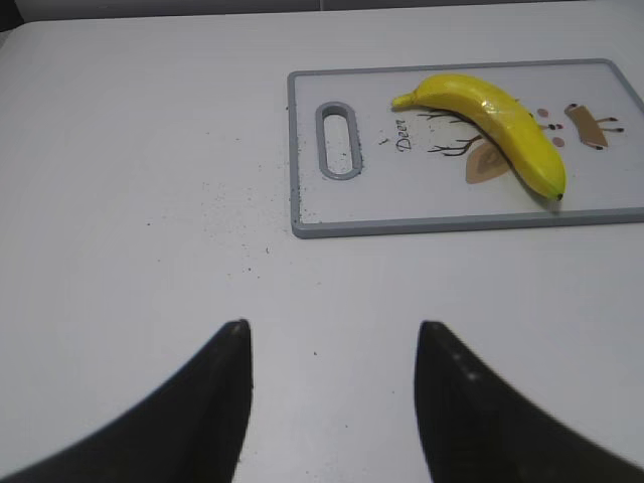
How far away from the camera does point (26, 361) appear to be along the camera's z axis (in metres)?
0.353

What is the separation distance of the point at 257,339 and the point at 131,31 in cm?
46.3

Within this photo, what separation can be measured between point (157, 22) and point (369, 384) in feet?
1.752

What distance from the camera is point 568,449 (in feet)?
0.229

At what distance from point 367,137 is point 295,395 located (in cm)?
25.7

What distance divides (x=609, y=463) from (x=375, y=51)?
56.1 cm

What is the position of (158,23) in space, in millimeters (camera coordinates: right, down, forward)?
(-211, -259, 633)

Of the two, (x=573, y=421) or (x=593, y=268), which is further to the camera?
(x=593, y=268)

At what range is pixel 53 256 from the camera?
410 millimetres

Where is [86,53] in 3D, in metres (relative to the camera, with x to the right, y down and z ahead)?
(-0.285, -0.207, 0.597)

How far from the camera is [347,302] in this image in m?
0.373

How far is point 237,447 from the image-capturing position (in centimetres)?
10.7

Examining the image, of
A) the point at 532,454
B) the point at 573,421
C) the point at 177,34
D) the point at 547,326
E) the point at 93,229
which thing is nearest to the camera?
the point at 532,454

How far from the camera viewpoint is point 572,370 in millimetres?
334

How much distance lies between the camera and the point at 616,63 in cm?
54.1

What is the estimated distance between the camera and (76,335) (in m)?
0.364

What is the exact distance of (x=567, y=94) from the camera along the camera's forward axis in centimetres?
50.8

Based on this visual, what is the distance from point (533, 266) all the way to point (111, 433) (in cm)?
37.0

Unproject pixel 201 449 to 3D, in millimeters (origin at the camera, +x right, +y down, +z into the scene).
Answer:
(-19, 35, 78)

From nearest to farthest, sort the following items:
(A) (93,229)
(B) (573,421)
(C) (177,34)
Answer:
(B) (573,421)
(A) (93,229)
(C) (177,34)

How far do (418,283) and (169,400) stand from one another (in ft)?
1.035

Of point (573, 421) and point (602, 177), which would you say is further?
point (602, 177)

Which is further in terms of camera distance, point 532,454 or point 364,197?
point 364,197
